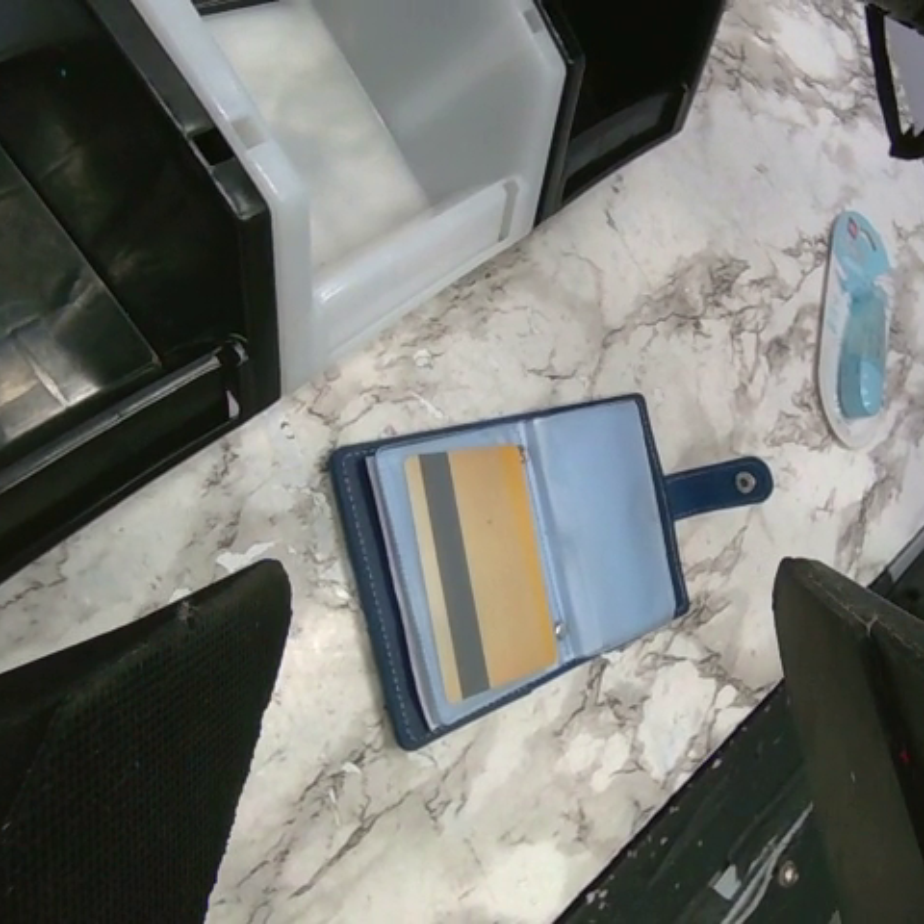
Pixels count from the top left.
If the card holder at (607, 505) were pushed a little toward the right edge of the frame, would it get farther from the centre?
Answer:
yes
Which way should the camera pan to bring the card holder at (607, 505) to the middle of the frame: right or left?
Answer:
right
